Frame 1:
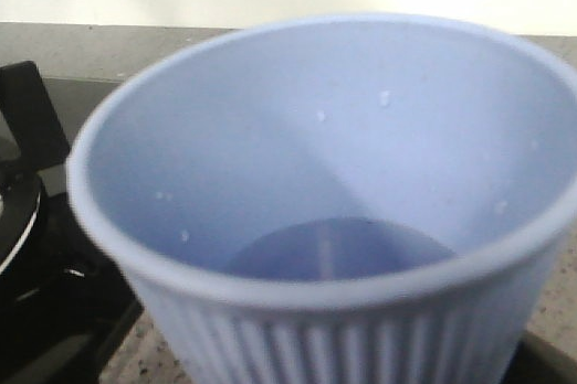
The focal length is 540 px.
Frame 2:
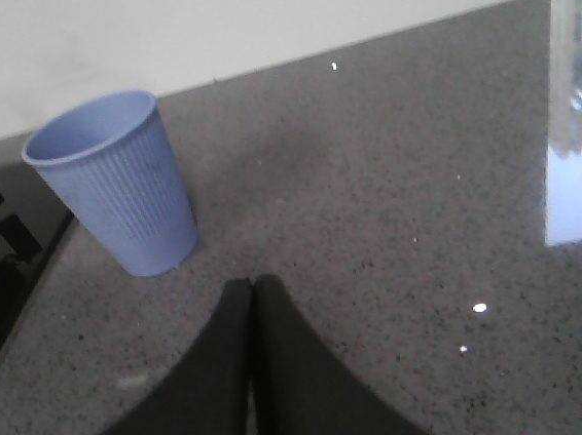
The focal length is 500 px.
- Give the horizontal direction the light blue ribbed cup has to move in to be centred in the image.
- right
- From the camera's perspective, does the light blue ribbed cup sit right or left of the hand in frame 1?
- right
